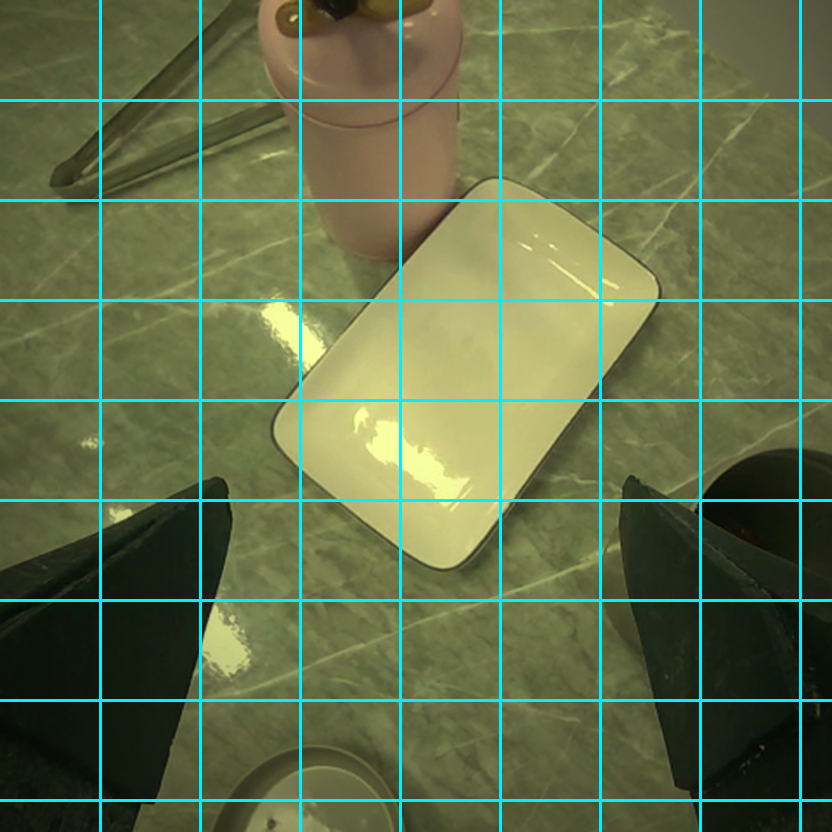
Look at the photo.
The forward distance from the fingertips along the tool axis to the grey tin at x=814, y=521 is 10.0 cm.
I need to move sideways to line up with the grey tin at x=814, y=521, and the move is 19.4 cm to the right.
